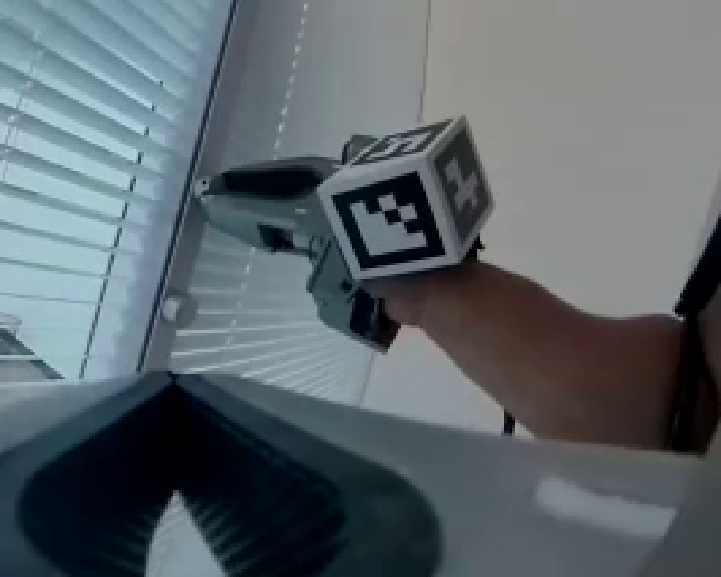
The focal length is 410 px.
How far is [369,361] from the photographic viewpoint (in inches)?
53.82

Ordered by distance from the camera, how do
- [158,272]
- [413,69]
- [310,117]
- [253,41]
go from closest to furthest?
[158,272], [253,41], [310,117], [413,69]

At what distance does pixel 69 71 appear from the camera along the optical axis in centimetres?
19.0

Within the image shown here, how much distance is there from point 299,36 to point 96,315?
44.1 centimetres

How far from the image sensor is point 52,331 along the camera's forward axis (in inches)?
9.46

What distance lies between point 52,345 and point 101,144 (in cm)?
15.5

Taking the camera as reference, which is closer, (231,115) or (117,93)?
(117,93)

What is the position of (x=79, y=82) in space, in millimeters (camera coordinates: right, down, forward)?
(-177, -132, 200)

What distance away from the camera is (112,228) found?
269 mm

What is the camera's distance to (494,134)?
5.238 ft

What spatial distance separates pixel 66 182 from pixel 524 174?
1613mm

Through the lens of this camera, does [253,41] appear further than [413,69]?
No

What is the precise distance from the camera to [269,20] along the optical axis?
40.5cm

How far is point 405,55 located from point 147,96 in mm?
1023

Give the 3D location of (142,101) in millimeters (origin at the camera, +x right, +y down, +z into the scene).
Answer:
(-160, -141, 260)

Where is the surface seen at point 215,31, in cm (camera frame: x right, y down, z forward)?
(-11.8, -23.7, 31.5)

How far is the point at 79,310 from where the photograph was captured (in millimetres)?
259

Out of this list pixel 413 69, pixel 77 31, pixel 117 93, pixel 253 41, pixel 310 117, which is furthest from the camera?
pixel 413 69

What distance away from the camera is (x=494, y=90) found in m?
1.61

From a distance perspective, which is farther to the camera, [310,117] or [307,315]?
[307,315]

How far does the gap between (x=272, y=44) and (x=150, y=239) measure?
0.29 metres

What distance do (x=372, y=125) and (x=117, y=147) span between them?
0.71 meters

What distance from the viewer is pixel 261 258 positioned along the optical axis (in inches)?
20.42
